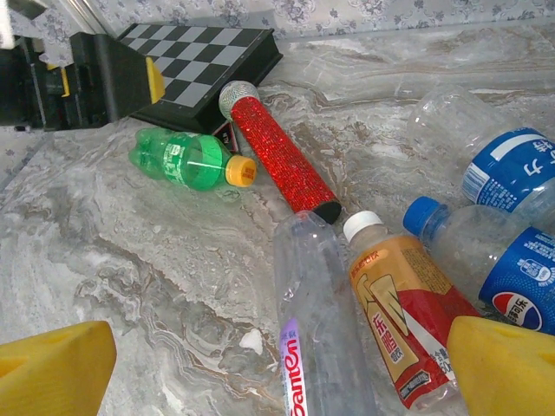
**Question:** Approach-axis distance from fingertips to the red glittery stick seen at column 297, row 179, please. Tell me briefly.
**Answer:** The red glittery stick seen at column 297, row 179 is 0.218 meters ahead.

**Question:** Approach-axis distance from fingertips to the yellow cap seen at column 241, row 168, please. Tell me briefly.
**Answer:** The yellow cap seen at column 241, row 168 is 0.245 meters ahead.

**Question:** Measure the sideways offset of the yellow cap seen at column 241, row 168 from the jaws. Tell me briefly.
**Answer:** It's 0.036 meters left.

**Question:** Is the red glittery stick seen at column 297, row 179 to the gripper's left or to its right? Tell me briefly.
**Answer:** Going by the photo, right.

